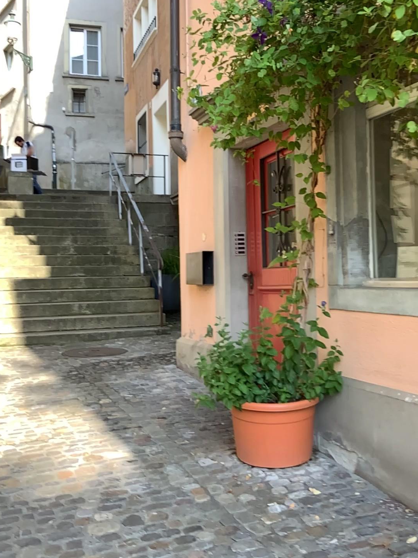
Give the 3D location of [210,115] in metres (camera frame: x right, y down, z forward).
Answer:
(0.01, -0.87, 3.25)

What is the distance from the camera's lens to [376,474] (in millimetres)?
3103

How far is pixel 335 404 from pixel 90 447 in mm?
1433

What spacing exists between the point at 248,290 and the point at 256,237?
0.42 metres

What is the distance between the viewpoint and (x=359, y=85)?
2.41 meters

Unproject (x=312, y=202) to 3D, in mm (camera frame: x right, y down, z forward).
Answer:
(596, -439, 3558)

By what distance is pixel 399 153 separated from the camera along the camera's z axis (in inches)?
144

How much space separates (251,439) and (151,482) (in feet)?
1.89

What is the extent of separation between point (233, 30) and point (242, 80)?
26 centimetres

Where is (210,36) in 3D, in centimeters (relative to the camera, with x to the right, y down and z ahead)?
(1, -131, 331)

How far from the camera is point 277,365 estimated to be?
3543 mm

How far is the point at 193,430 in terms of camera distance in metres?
3.97

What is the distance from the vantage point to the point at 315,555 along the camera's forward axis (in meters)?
2.49

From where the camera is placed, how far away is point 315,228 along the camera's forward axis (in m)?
3.58

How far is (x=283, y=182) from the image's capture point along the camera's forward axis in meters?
4.46

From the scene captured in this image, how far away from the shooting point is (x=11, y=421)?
4098mm
